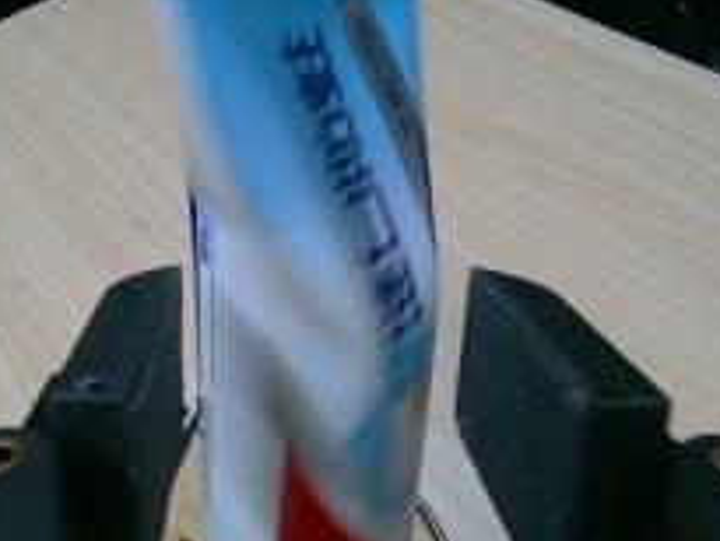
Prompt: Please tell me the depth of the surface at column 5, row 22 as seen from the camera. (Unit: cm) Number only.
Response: 45.8

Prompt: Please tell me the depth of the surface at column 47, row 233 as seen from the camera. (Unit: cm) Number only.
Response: 33.2

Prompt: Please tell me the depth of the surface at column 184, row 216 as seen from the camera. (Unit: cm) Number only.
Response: 33.8

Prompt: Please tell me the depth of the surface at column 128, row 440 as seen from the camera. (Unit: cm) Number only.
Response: 6.8

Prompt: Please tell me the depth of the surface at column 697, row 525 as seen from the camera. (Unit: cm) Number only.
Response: 6.5

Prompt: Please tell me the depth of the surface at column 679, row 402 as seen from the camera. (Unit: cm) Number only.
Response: 27.1

